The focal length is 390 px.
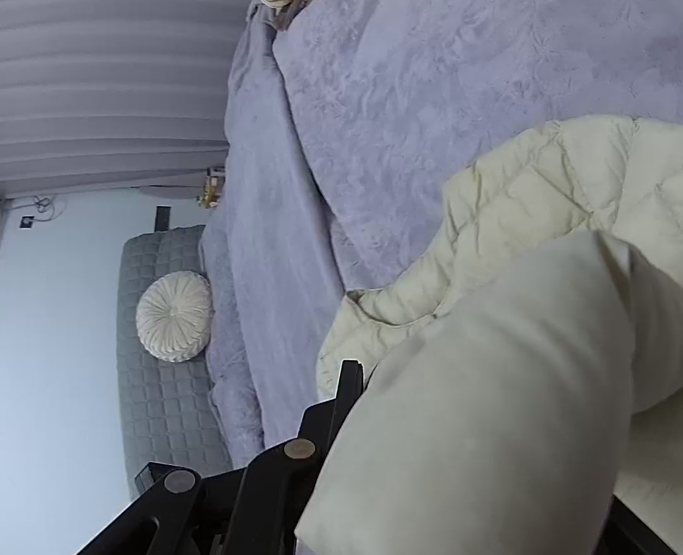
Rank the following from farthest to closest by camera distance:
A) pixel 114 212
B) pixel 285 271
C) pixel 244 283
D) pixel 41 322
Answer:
pixel 114 212
pixel 41 322
pixel 244 283
pixel 285 271

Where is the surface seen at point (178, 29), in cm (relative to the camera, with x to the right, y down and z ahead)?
(-73.2, -106.7, 133.5)

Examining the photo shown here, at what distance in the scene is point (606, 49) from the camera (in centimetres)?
14.7

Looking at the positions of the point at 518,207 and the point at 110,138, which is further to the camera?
the point at 110,138

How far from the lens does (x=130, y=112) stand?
1.662m

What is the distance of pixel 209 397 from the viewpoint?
4.833 ft

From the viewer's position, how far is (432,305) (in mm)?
295

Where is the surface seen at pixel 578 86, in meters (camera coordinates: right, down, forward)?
(0.131, -0.108, 0.169)

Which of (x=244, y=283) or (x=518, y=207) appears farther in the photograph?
(x=244, y=283)

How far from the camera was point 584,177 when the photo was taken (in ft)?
0.528

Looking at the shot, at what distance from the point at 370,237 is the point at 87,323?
6.253 feet

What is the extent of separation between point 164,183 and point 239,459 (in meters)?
1.817

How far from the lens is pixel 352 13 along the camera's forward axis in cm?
46.9

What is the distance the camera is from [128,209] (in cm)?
216.4

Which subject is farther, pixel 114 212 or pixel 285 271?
pixel 114 212

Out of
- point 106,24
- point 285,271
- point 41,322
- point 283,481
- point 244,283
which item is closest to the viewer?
point 283,481

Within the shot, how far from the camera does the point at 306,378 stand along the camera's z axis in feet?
1.850

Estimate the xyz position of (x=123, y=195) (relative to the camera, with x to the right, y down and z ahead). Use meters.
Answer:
(-1.415, -0.518, 2.195)

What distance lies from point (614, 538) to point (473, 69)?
0.294 metres

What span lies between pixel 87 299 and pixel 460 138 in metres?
2.108

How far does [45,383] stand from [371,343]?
75.06 inches

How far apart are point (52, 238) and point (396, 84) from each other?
233.1 centimetres

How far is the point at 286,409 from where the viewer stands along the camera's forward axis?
2.244ft
